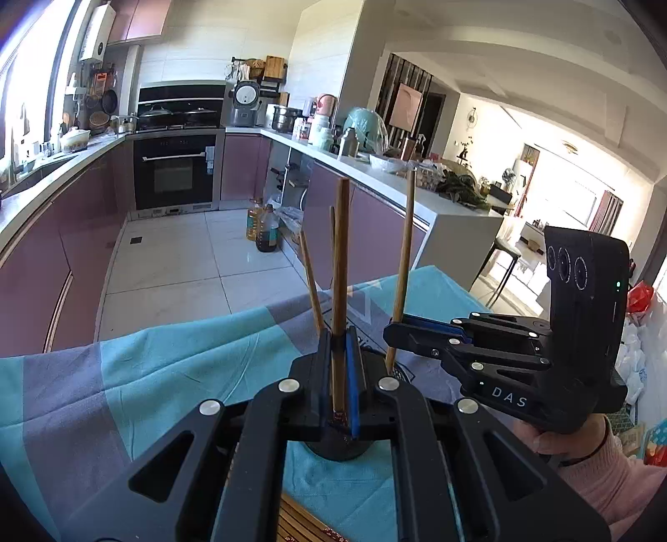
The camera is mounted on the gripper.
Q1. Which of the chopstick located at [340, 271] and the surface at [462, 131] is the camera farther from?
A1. The surface at [462, 131] lies farther out.

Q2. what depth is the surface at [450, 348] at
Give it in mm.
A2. The surface at [450, 348] sits about 143 millimeters away.

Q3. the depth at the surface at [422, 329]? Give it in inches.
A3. Estimated at 6.3 inches.

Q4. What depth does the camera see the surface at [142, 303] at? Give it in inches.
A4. Looks like 44.7 inches.

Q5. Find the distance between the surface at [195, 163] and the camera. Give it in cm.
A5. That's 183.8 centimeters.

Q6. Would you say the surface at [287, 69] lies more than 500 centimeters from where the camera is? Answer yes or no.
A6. no

